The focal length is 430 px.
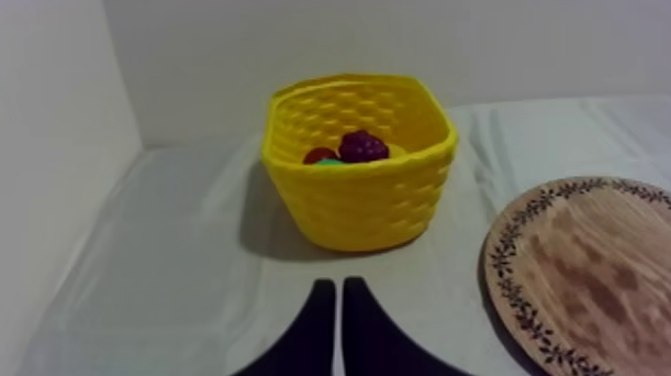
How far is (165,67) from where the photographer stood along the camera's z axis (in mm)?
638

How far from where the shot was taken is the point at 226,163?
0.625 m

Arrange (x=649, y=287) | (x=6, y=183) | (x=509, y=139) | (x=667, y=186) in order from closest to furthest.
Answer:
1. (x=649, y=287)
2. (x=6, y=183)
3. (x=667, y=186)
4. (x=509, y=139)

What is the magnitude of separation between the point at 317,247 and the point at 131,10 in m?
0.484

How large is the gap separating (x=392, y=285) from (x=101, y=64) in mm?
536

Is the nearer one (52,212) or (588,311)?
(588,311)

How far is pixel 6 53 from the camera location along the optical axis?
352mm

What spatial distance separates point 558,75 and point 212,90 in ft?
1.933

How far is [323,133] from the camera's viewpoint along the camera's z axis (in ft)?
1.804

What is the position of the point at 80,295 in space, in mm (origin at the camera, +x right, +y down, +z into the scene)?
(-293, 122, 414)

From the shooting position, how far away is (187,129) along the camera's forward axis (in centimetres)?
69.9

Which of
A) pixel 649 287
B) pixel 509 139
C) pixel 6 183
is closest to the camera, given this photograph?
pixel 649 287

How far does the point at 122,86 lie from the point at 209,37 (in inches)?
6.81

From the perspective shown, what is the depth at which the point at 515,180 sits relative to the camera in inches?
18.89

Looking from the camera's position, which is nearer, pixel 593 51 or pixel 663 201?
pixel 663 201

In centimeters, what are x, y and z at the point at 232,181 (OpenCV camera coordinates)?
(-14.2, -0.9, 57.5)

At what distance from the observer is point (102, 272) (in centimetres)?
44.5

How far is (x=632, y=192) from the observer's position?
41.7cm

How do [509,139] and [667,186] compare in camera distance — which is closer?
[667,186]

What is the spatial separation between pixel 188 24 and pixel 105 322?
1.495ft

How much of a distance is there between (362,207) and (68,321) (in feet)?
1.113

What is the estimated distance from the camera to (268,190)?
543 millimetres

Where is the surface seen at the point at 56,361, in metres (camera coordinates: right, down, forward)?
(-0.280, 0.173, 0.333)
